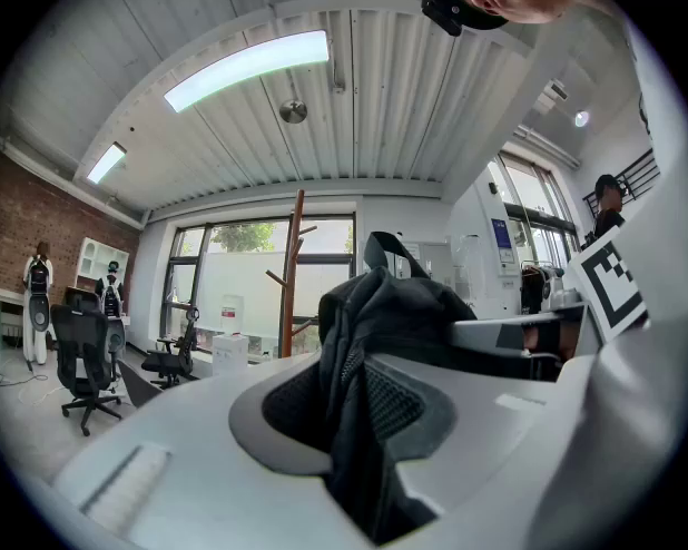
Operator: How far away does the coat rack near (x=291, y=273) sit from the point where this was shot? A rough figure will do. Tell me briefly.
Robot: Around 0.6 meters.
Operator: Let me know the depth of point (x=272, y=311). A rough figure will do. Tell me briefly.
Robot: About 2.3 meters from the camera.
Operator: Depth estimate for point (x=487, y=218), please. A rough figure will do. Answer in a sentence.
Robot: Its depth is about 2.1 meters.
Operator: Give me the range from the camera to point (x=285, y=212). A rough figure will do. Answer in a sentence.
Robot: It's 2.4 meters away.
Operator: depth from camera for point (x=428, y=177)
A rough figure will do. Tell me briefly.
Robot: Roughly 2.1 meters from the viewpoint.
